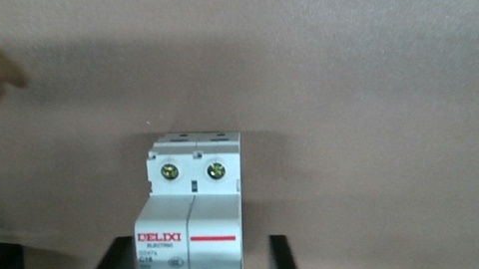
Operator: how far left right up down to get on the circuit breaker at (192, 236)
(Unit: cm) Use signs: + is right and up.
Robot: [-0.1, +2.2]
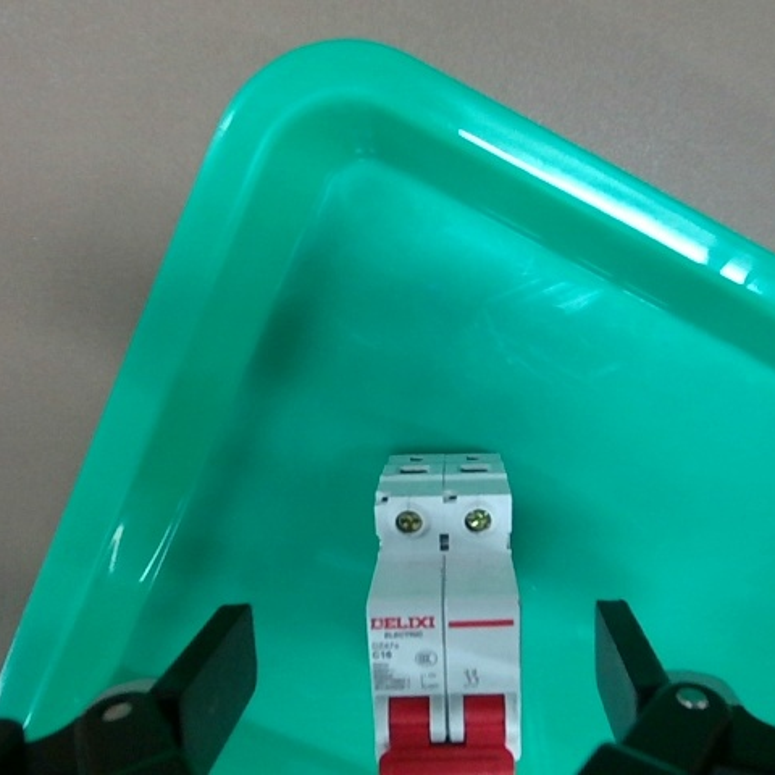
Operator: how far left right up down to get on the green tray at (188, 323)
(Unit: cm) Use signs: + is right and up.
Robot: [-6.2, +7.7]
